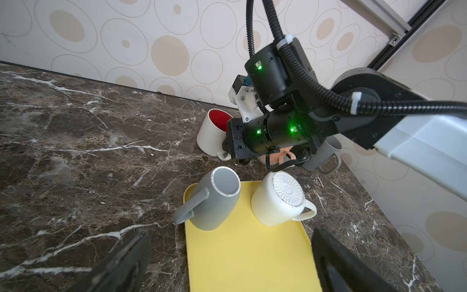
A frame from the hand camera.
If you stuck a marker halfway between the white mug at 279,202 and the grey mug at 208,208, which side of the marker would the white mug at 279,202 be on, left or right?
right
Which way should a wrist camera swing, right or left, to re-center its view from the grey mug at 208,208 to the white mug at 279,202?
right
